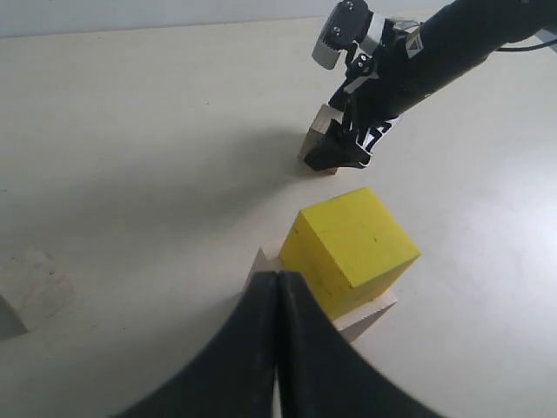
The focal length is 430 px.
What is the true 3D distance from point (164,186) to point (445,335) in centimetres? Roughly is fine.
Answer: approximately 31 cm
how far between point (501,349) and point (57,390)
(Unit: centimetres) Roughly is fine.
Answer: approximately 38 cm
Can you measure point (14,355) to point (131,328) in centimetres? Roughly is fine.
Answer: approximately 8 cm
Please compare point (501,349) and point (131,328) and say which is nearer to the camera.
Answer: point (131,328)
